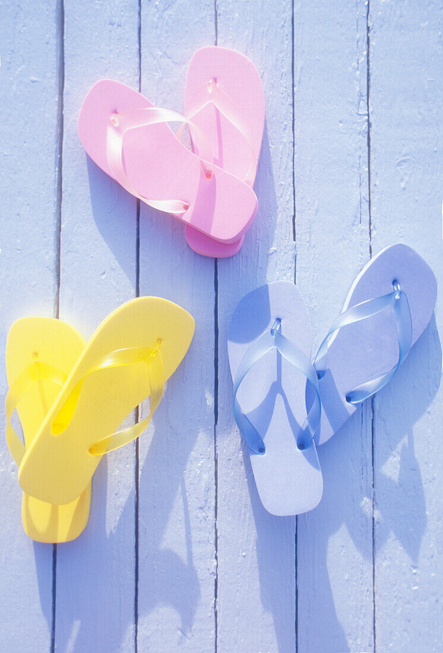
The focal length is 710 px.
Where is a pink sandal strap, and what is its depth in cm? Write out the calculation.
Pixel: (145, 121)
Opposite edges: (111, 116), (209, 180)
Apparent size = sqrt((209 - 111)**2 + (180 - 116)**2) = 117 px
Actual size ~ 12.8 cm
Depth = focal length * actual size / apparent size = 710 * 12.8 / 117 = 77.7 cm
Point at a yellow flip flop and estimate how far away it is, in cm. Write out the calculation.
Pixel: (33, 402)
Opposite edges: (35, 317), (54, 541)
Apparent size = sqrt((54 - 35)**2 + (541 - 317)**2) = 225 px
Actual size ~ 24.4 cm
Depth = focal length * actual size / apparent size = 710 * 24.4 / 225 = 77.0 cm
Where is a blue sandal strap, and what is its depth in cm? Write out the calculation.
Pixel: (298, 363)
Opposite edges: (264, 452), (275, 320)
Apparent size = sqrt((275 - 264)**2 + (452 - 320)**2) = 132 px
Actual size ~ 14.3 cm
Depth = focal length * actual size / apparent size = 710 * 14.3 / 132 = 76.9 cm
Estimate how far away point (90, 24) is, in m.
0.807
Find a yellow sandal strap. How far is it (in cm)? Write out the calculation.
Pixel: (115, 363)
Opposite edges: (59, 433), (161, 341)
Apparent size = sqrt((161 - 59)**2 + (433 - 341)**2) = 137 px
Actual size ~ 14.5 cm
Depth = focal length * actual size / apparent size = 710 * 14.5 / 137 = 75.1 cm
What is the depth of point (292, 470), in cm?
77.5
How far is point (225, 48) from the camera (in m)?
0.791
